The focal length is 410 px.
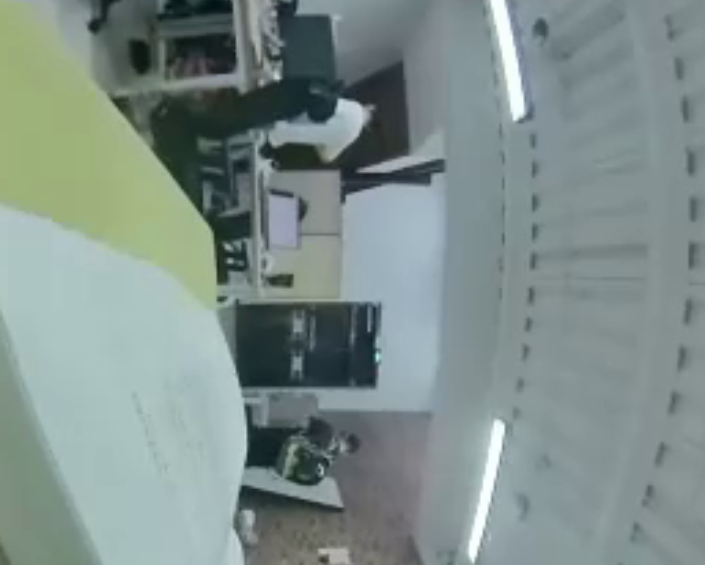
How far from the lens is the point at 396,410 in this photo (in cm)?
867.6

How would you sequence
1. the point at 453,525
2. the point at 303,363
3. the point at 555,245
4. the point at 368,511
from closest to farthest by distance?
the point at 555,245 < the point at 453,525 < the point at 368,511 < the point at 303,363

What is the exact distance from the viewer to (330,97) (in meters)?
1.914

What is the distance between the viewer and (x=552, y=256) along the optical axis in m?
3.309

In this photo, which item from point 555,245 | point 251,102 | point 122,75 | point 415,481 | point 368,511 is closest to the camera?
point 251,102

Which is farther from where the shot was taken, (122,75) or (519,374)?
(519,374)

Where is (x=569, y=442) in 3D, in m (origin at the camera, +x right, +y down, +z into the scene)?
(1.528, 0.956, 2.771)

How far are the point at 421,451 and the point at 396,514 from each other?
233.4 centimetres

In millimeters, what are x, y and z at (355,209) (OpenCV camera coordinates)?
(64, -1279, 7970)

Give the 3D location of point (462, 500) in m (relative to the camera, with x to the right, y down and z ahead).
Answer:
(1.158, 1.948, 3.748)

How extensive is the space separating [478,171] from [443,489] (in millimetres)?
2915

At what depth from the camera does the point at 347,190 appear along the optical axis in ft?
24.867

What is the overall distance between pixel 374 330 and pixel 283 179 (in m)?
4.070

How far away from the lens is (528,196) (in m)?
3.643

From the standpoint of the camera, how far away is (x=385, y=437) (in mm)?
7423

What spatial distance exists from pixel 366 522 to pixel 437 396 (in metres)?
1.707

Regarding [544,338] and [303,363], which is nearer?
[544,338]

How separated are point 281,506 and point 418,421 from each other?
471.4cm

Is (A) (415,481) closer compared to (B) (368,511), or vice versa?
(B) (368,511)

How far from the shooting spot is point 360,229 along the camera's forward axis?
815.0 cm

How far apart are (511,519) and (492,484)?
1.921 feet

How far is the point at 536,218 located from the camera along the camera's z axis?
355.5cm

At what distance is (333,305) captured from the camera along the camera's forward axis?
8.858 m
